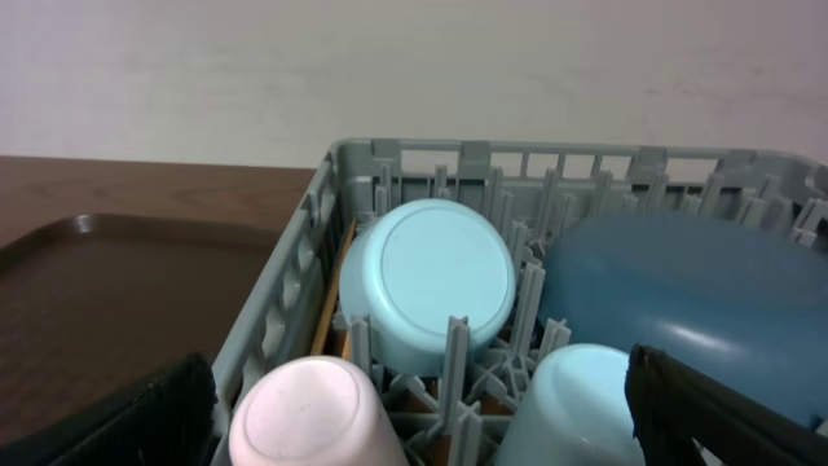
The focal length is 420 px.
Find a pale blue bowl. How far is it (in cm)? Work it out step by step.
Position in the image: (427, 267)
Endpoints: (381, 218), (479, 354)
Apparent span = sqrt((479 - 381)^2 + (354 - 218)^2) = 168 px
Actual span ≈ 9.9 cm
Distance = focal length * actual span / apparent span = 420 * 9.9 / 168 = 24.8 cm
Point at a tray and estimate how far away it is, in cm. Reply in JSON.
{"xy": [124, 286], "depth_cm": 37.7}
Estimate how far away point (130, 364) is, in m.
0.30
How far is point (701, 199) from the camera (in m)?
0.46
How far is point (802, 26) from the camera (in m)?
0.50
